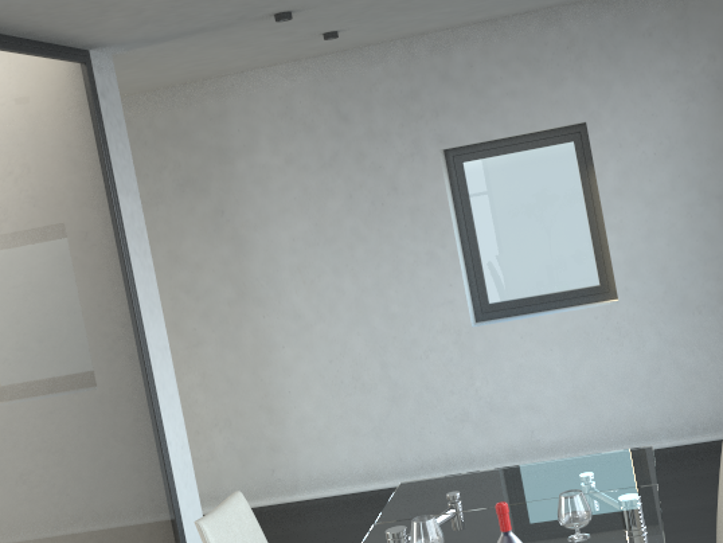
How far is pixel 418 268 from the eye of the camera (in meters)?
7.30

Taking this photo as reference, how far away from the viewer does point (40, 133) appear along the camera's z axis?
16.3ft

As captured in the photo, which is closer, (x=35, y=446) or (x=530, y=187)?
(x=35, y=446)

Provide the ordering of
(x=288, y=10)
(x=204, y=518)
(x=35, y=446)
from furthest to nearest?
1. (x=288, y=10)
2. (x=35, y=446)
3. (x=204, y=518)

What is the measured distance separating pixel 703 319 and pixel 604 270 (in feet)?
2.21

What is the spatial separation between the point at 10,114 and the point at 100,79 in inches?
36.2

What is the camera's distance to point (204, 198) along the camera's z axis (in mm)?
7544

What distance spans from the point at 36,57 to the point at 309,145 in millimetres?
2554

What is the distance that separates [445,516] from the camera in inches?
153

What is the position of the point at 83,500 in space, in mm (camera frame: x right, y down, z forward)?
(-1090, 901, 4800)

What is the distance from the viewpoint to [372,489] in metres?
7.48

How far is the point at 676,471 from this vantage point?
21.4ft

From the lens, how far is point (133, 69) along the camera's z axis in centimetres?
641

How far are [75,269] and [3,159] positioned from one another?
0.63 meters

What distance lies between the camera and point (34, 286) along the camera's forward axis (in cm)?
470

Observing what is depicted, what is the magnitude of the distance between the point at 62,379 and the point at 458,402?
3123mm

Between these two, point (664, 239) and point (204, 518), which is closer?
point (204, 518)

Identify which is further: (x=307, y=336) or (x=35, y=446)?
(x=307, y=336)

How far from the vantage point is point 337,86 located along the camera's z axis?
7.29 metres

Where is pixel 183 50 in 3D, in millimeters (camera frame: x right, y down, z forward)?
(-898, -1119, 6055)

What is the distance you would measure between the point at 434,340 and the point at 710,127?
2088 millimetres

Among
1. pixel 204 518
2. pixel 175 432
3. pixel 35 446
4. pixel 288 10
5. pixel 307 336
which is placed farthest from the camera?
pixel 307 336

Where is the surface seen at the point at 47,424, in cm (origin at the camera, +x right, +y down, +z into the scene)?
(-119, 58, 462)
